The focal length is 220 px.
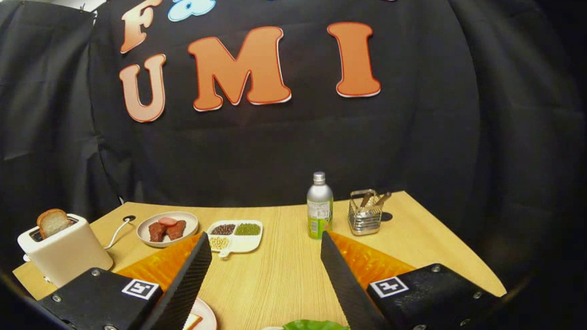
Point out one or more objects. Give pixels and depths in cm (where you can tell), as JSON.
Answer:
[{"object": "cream-coloured toaster", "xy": [66, 251]}, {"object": "pale wooden desk", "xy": [274, 284], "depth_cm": 38.2}]

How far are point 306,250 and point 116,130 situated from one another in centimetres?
110.7

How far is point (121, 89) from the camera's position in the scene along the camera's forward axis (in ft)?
2.594

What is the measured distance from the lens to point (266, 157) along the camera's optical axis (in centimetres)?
80.4

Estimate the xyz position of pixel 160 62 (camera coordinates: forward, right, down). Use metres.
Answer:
(0.726, -0.563, -0.498)

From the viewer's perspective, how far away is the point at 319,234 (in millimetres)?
522

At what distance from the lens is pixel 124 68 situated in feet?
2.477

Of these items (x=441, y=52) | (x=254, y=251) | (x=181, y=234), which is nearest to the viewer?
(x=254, y=251)

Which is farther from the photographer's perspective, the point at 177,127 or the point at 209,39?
the point at 177,127

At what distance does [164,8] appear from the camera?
0.643 m

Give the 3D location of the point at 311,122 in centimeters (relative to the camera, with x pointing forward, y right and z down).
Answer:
(75.2, 6.6, -16.7)

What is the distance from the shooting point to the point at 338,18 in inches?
24.80

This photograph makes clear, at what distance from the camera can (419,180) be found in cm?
78.6

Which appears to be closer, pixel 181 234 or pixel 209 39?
pixel 181 234

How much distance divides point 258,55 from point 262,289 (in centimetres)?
79.9

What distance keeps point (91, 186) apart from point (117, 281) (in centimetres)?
126.2

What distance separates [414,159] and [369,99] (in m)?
0.319

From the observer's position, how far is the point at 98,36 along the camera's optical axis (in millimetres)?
694
